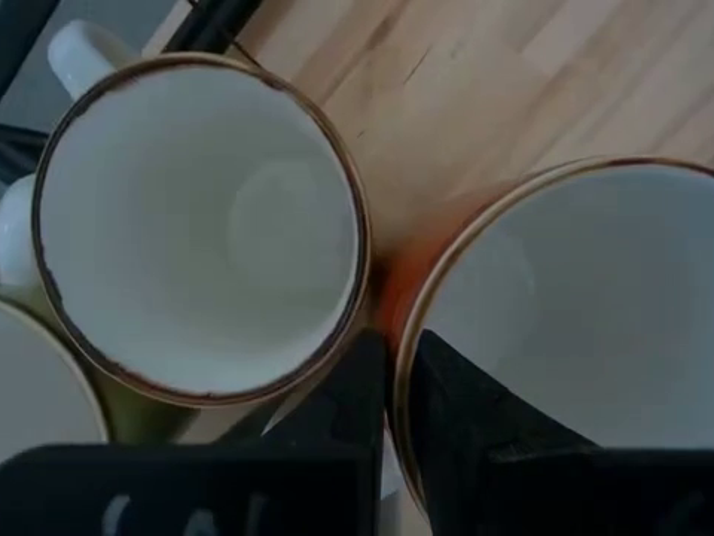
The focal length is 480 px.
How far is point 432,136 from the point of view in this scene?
27.5cm

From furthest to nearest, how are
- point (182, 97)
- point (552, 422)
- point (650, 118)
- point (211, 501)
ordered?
point (650, 118) → point (182, 97) → point (552, 422) → point (211, 501)

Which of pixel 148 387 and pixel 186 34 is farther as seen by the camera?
pixel 186 34

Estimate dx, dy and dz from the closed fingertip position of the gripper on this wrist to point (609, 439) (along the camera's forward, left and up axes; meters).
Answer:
(0.029, -0.063, -0.030)

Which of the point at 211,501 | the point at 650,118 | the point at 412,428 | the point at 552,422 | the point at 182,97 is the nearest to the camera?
the point at 211,501

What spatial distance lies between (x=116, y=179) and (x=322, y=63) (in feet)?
0.576

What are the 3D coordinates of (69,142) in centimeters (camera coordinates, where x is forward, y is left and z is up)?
(13.1, 7.9, 3.4)

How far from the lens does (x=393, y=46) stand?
0.897ft

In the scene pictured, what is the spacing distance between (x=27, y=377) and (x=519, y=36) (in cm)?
27.4

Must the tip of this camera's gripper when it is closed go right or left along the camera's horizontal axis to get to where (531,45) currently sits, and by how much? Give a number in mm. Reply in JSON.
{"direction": "right", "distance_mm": 85}

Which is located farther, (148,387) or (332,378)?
(148,387)

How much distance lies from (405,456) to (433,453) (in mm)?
14

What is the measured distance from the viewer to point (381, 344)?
0.314 ft

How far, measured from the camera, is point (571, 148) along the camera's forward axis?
26.5cm

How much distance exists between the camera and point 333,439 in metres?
0.060

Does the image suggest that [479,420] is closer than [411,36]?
Yes

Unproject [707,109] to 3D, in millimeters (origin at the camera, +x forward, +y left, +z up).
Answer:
(254, -187, 84)

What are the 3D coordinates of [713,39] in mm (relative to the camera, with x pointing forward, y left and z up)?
(251, -187, 120)

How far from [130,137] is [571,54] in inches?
9.21

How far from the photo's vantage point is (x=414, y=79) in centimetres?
27.3

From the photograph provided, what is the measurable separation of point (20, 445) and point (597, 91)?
0.299 m

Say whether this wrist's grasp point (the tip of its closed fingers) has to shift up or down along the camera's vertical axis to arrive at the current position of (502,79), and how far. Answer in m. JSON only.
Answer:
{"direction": "up", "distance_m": 0.125}

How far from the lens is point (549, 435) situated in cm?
6.1

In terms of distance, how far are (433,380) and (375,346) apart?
18 millimetres

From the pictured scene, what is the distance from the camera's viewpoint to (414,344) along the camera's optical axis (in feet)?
0.310

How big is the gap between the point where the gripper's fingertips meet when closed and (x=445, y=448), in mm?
36

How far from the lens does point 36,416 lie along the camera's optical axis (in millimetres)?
138
